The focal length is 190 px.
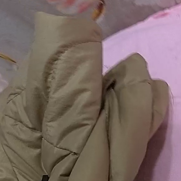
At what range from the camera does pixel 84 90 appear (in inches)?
4.51

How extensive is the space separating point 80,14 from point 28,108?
0.389 metres

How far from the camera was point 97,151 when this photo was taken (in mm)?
92

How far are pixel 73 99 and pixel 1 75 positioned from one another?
0.538 metres

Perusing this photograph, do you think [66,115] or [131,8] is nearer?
[66,115]

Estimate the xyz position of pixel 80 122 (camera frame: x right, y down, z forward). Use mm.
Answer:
(-5, 17, 104)

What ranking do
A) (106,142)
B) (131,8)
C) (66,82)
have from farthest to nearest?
(131,8), (66,82), (106,142)

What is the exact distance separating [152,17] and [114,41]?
0.113 m

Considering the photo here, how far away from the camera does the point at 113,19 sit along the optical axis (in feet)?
1.524

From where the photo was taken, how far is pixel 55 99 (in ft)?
0.370

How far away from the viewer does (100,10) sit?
449mm

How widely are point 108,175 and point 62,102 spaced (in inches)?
1.91

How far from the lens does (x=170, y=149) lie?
0.547ft

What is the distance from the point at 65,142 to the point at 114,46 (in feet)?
1.072

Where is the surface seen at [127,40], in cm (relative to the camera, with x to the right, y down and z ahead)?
(7.4, -10.1, 38.1)

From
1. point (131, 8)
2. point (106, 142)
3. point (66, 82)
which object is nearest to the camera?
point (106, 142)

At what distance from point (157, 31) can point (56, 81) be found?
29.1 cm

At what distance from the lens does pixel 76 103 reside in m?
0.111

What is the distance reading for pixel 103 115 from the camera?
0.111m

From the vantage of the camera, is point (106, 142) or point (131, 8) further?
point (131, 8)

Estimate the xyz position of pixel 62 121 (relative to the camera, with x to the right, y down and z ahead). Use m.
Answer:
(-0.015, 0.017, 0.106)

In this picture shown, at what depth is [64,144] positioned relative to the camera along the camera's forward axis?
0.099 m

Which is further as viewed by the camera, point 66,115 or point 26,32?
point 26,32
